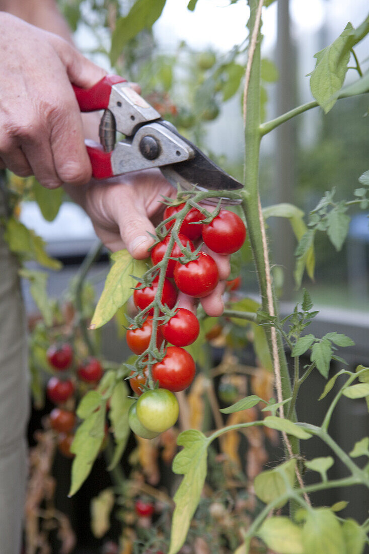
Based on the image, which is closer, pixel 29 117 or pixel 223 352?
pixel 29 117

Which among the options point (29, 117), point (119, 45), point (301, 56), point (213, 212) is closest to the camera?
point (213, 212)

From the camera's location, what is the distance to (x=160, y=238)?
43 centimetres

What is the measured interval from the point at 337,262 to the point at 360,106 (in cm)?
38

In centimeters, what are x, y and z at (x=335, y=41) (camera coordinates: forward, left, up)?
(40, -13, 20)

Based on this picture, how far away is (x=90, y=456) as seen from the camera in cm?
53

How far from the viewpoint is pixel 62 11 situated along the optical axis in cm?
130

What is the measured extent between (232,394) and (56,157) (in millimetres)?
687

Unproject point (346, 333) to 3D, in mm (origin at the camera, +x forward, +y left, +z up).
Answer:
(1203, -416, -145)

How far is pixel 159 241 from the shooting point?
1.39 feet

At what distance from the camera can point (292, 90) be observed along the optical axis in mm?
1371

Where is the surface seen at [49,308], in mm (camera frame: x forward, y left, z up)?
(837, 243, -56)

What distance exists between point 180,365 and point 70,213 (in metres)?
1.90

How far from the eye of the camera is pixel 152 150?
502mm

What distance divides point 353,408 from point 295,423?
0.75m

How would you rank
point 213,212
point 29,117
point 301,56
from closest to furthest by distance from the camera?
1. point 213,212
2. point 29,117
3. point 301,56

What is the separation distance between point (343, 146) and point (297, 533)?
1046 millimetres

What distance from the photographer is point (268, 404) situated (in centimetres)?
39

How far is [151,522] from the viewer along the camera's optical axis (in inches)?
53.9

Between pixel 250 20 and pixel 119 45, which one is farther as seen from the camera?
pixel 119 45

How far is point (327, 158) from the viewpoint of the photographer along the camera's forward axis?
4.08 ft

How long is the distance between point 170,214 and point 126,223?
56 mm

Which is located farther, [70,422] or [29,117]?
[70,422]
